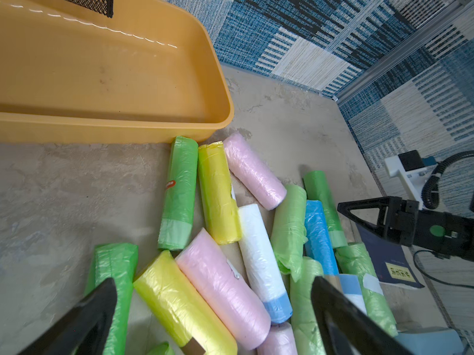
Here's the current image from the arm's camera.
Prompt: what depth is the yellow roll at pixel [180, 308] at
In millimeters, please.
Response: I'd say 197 millimeters.

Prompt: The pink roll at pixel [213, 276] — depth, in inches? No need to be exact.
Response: 9 inches.

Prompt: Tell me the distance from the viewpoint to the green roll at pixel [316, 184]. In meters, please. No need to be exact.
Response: Somewhere near 0.42 meters.

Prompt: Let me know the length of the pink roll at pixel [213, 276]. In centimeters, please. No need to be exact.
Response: 13 centimeters end to end.

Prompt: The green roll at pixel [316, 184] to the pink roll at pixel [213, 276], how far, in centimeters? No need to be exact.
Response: roughly 30 centimeters

